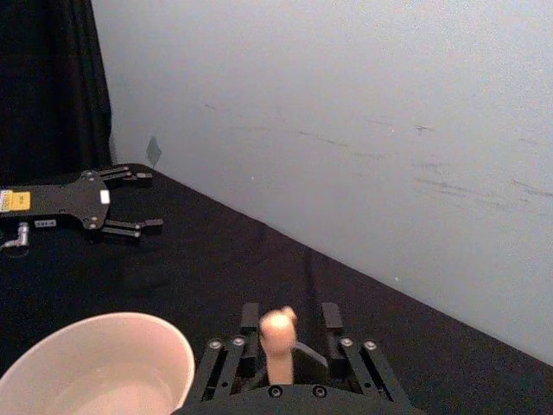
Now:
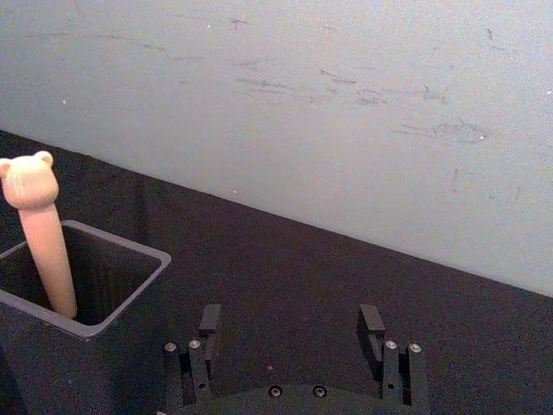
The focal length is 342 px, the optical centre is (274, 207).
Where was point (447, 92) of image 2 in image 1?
out of view
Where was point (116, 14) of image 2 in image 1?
[308, 116]
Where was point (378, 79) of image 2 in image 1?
out of view
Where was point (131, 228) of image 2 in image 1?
[304, 306]
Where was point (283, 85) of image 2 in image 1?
[465, 188]
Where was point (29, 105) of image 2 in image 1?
[225, 177]
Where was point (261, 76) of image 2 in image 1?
[441, 178]
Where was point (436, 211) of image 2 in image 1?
out of view
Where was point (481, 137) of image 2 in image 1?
out of view
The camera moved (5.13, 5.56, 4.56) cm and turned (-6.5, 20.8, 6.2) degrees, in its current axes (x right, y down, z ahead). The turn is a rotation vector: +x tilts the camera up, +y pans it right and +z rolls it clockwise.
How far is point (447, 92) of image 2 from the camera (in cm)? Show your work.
Match in image 1: out of view, so can't triangulate
Estimated depth: about 33.5 cm
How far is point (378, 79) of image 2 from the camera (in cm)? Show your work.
Match in image 1: out of view, so can't triangulate
Estimated depth: about 35.1 cm
